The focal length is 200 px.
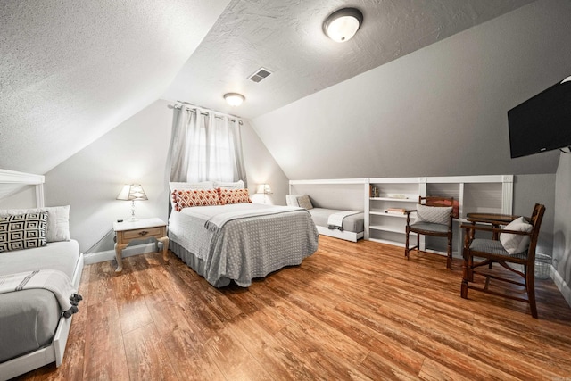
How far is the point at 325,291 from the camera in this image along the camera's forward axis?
205 cm

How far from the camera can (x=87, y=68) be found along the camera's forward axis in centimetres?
116

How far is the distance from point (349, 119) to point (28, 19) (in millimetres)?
3136

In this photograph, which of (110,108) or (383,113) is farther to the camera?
(383,113)

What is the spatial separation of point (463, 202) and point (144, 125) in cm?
502

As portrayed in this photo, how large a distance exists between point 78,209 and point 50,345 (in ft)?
7.29

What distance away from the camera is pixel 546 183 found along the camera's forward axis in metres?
2.45

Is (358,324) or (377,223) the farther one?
(377,223)

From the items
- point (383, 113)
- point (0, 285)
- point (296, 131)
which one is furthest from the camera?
point (296, 131)

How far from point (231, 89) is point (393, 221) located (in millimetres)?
3587

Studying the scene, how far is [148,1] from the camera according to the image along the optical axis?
0.99 m

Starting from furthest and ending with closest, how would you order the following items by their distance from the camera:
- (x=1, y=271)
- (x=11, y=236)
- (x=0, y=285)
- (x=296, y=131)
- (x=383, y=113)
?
(x=296, y=131)
(x=383, y=113)
(x=11, y=236)
(x=1, y=271)
(x=0, y=285)

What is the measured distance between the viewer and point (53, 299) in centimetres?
118

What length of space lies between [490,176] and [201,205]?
4.24 meters

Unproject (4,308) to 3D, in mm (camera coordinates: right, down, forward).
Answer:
(-1397, 584, 1000)

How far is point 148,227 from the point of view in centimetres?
262

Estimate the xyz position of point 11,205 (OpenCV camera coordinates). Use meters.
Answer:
(-3.00, 0.17, 2.21)

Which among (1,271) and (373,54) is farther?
(373,54)

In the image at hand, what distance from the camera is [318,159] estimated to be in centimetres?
424

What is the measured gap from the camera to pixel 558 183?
2.30 m

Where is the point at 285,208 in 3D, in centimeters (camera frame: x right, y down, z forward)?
(-1, 26, 288)

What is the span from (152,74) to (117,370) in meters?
2.30

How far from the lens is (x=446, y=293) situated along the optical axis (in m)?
2.01
